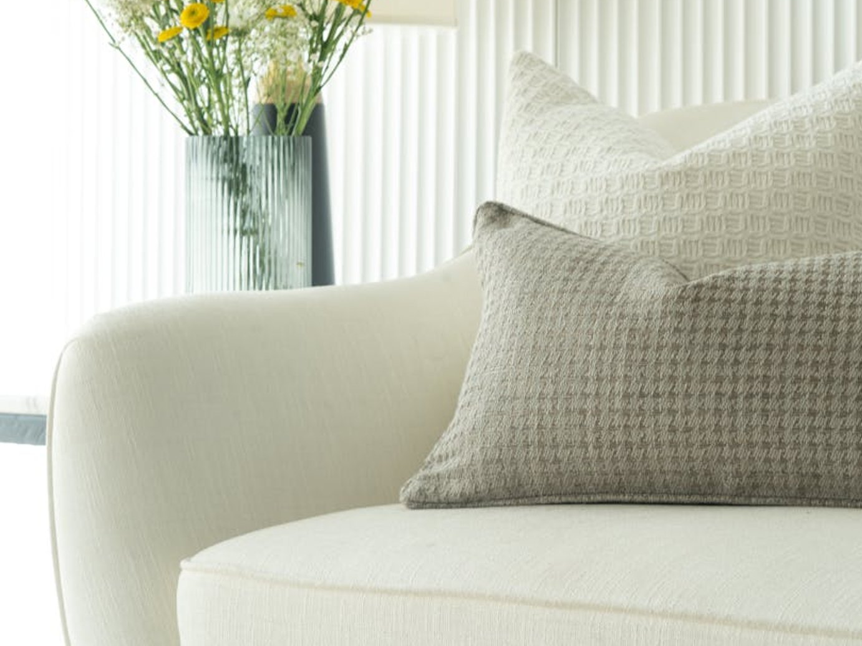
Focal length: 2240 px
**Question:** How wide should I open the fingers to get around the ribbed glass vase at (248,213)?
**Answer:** 0.14 meters

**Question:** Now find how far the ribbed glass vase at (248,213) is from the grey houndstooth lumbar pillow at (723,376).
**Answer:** 0.85 meters

